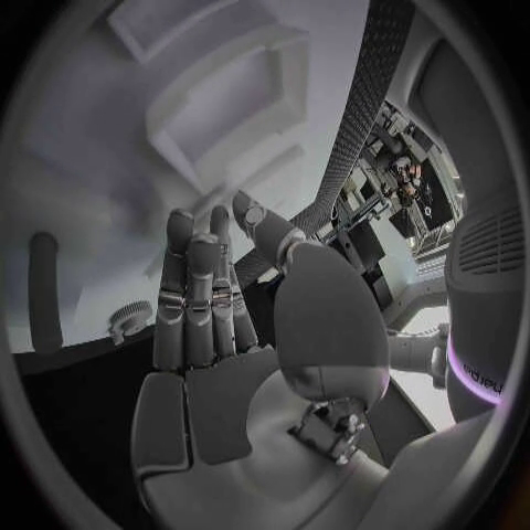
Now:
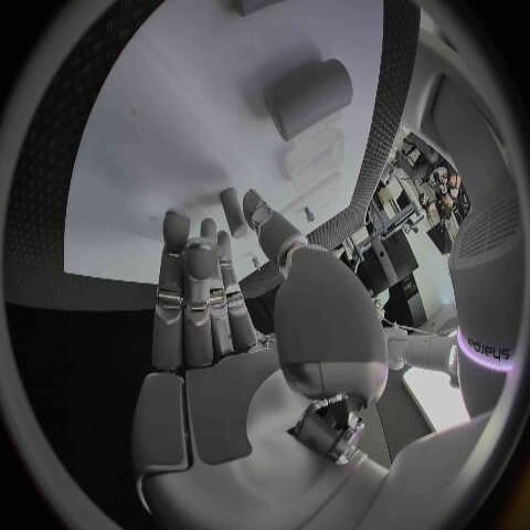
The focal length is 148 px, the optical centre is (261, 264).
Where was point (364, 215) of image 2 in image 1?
[331, 209]
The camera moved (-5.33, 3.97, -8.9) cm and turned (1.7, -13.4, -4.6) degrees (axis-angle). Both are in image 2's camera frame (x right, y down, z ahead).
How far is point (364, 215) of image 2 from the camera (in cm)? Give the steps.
Same point in image 1: (331, 209)
Lens distortion: too large to triangulate
Depth by eye ≈ 49.8 cm
